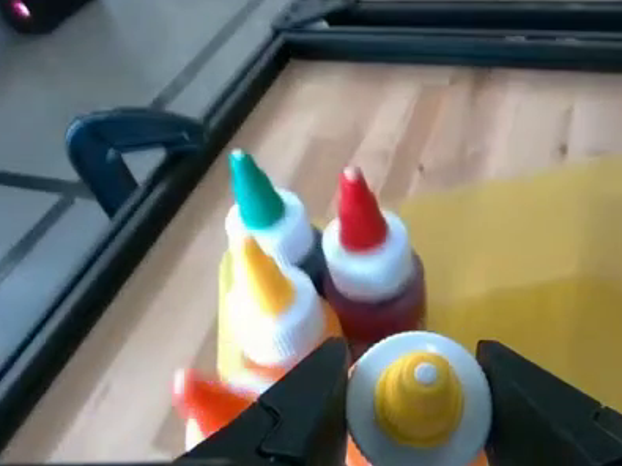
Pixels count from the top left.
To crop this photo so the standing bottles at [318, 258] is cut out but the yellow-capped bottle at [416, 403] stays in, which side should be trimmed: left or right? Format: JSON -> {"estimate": "left"}
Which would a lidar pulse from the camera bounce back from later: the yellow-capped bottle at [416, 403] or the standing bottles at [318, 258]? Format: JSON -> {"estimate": "the standing bottles"}
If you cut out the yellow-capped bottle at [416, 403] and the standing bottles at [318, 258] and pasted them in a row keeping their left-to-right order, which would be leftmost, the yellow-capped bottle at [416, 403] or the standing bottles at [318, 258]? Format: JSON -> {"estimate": "the standing bottles"}
